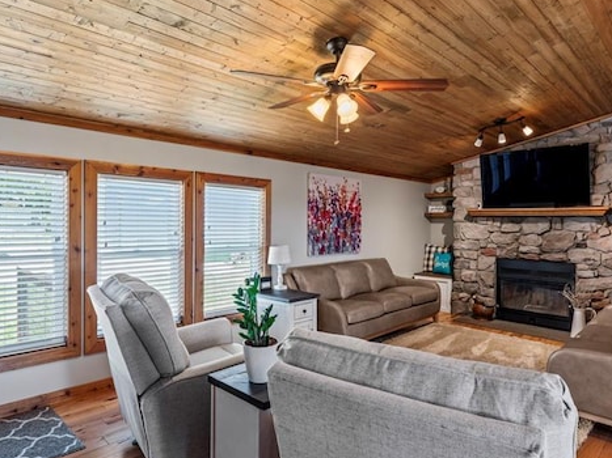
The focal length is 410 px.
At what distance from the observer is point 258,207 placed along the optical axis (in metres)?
4.92

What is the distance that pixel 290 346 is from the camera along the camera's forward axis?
4.77 ft

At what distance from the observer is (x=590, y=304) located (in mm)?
5199

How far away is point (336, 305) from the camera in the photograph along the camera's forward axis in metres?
4.59

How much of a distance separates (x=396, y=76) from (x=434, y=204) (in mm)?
4304

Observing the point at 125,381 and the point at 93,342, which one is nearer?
the point at 125,381

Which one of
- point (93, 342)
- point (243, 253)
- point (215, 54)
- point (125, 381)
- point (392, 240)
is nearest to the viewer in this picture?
point (125, 381)

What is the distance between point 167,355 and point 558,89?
437cm

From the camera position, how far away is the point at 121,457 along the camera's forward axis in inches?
102

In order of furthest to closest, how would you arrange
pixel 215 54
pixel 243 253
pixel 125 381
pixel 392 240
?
pixel 392 240 → pixel 243 253 → pixel 215 54 → pixel 125 381

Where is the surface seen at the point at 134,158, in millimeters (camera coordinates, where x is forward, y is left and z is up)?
(3847, 1564, 643)

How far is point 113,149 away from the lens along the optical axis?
3.73 m

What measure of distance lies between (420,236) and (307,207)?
2.80 metres

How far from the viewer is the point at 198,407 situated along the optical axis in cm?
230

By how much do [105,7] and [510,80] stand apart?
132 inches

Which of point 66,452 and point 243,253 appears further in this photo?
point 243,253

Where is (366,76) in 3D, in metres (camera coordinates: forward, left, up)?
(3.47, -0.52, 1.30)

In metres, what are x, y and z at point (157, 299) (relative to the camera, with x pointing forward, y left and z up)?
(2.29, 0.81, -0.39)

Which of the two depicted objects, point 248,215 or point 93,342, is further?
point 248,215

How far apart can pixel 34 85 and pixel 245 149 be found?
82.1 inches

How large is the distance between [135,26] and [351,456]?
8.54 ft

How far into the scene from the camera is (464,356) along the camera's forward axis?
4367 mm

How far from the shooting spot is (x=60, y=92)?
3100 millimetres
